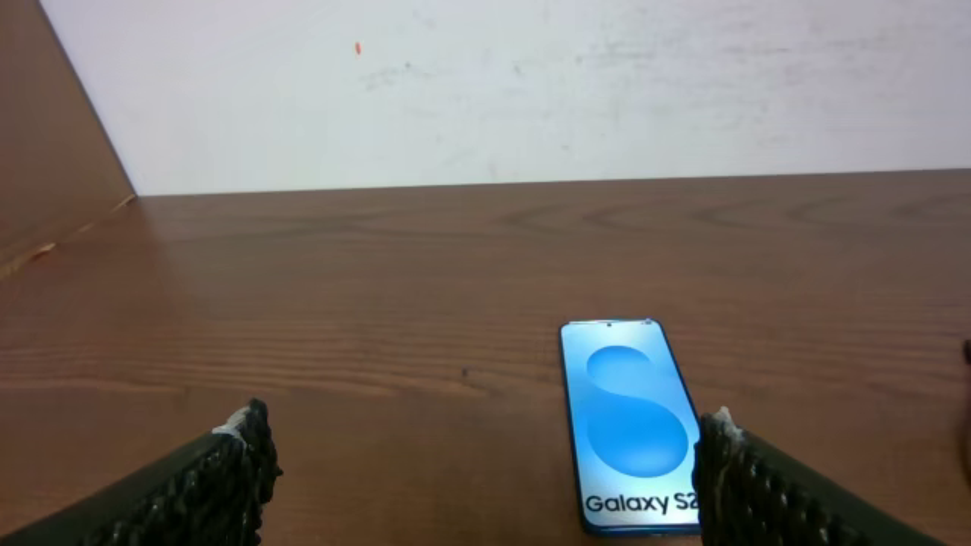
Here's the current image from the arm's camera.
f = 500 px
**Tell me the sideways offset of the phone seen at (634,433) relative to the end effector.
A) 8.4 cm to the right B) 8.4 cm to the left**
A)

**Question for the scene: gripper goes 7 cm ahead in its facing direction — is the phone seen at (634,433) still beyond it?
A) No B) Yes**
B)

